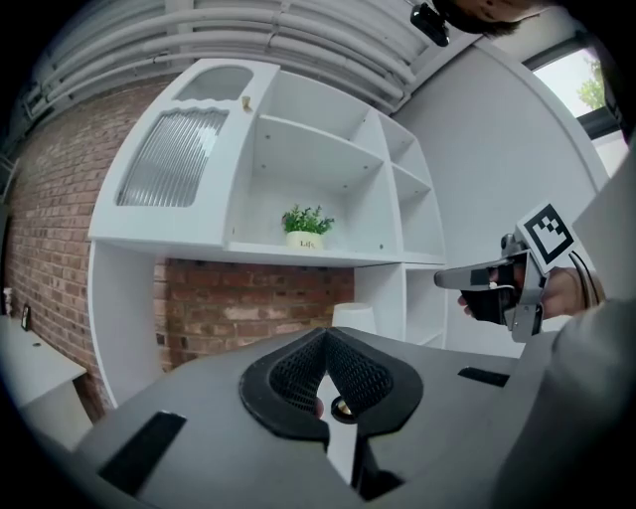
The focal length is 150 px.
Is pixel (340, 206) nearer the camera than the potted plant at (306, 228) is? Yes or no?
no
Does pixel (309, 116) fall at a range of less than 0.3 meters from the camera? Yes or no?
no
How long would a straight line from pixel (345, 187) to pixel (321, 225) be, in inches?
around 8.6 inches
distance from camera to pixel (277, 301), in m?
around 0.519 meters
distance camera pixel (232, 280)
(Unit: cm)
around 46.7 centimeters
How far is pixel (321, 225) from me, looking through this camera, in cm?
around 48.2 centimeters
